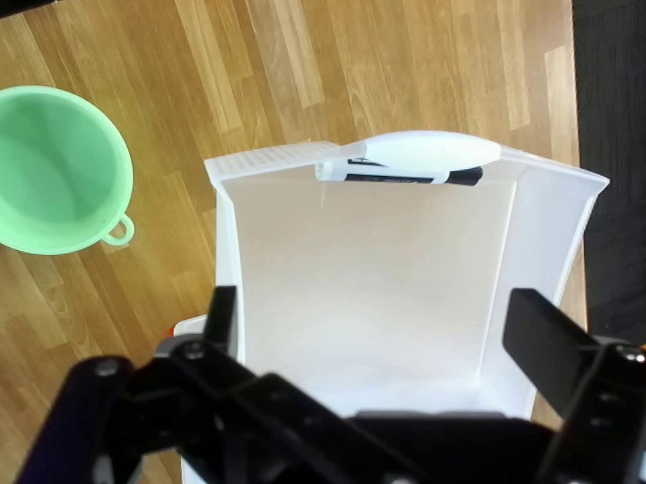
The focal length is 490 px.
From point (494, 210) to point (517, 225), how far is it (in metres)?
0.021

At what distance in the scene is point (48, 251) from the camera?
0.435 metres

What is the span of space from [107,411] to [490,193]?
34.7 cm

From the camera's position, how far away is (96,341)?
1.822ft

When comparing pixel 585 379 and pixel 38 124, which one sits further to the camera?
pixel 38 124

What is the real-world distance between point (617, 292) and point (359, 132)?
169.9cm

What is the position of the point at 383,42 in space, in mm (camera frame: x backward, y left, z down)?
(-546, -65, -217)

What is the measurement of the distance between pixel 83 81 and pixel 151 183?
4.63 inches

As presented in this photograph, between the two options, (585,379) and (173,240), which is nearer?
(585,379)

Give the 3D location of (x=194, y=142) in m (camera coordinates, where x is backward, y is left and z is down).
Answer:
(-0.516, 0.137, -0.106)

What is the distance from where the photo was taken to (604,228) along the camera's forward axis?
1764 mm

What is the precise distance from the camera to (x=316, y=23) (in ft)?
1.695

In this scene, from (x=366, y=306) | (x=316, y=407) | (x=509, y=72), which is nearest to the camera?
(x=316, y=407)

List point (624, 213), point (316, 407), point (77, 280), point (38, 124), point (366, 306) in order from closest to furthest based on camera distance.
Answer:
point (316, 407) → point (366, 306) → point (38, 124) → point (77, 280) → point (624, 213)

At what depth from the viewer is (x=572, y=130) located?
26.09 inches

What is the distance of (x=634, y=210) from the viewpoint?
1.777 m

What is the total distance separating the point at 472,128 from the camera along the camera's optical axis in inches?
24.23

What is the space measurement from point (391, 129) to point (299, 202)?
282mm

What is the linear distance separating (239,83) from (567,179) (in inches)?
12.84

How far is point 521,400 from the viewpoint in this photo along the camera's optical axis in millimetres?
396

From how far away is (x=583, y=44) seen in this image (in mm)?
1495

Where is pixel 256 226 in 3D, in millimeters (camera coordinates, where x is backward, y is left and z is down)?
(-337, 46, -11)

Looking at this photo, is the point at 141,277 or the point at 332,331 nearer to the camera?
the point at 332,331
